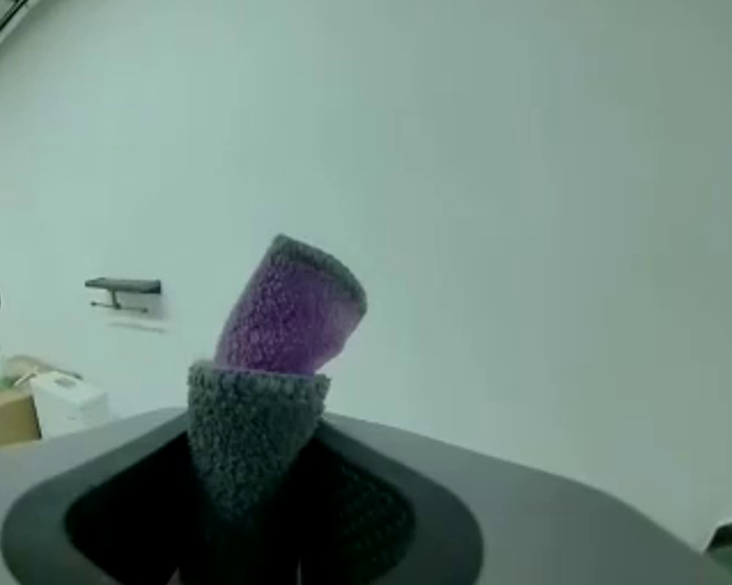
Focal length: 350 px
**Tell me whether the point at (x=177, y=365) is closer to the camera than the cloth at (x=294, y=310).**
no

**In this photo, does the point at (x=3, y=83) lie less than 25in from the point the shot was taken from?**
no

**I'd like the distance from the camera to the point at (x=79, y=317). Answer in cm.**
113.1cm

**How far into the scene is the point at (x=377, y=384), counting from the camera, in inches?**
36.3in

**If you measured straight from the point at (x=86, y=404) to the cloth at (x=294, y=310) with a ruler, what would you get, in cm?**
121.0cm

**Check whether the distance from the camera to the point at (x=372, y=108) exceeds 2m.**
no

